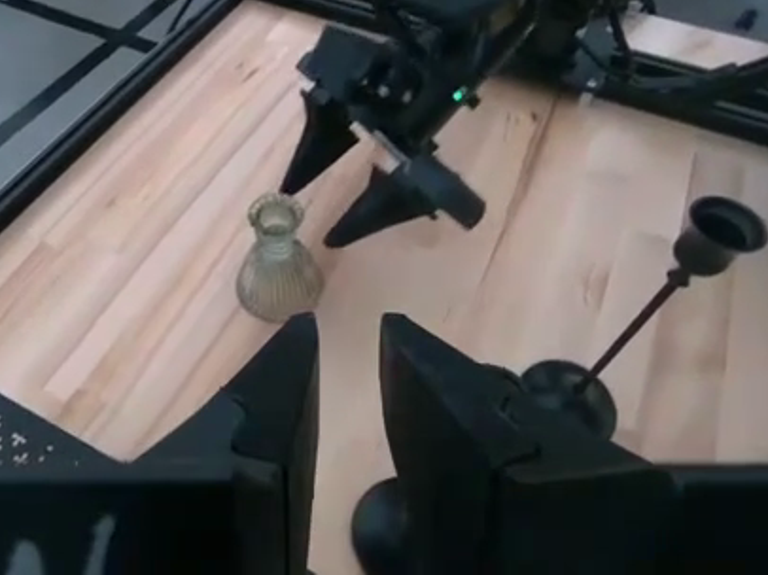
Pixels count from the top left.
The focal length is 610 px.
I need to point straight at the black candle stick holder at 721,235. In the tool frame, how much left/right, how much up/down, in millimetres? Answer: Right: 179mm, then down: 35mm
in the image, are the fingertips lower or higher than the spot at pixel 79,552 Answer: Higher
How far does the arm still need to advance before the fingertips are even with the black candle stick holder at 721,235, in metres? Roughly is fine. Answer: 0.16m
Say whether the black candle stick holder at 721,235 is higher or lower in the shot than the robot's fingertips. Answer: Higher
